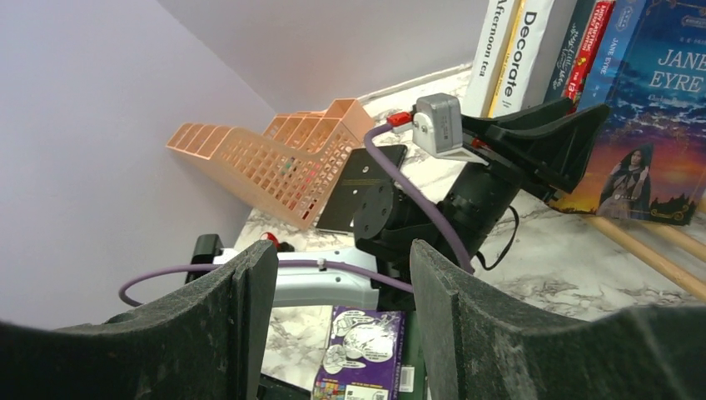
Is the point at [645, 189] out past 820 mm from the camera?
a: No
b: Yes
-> a
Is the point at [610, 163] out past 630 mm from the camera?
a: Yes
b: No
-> b
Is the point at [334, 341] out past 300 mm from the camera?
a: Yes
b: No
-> a
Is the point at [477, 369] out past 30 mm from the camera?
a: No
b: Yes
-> b
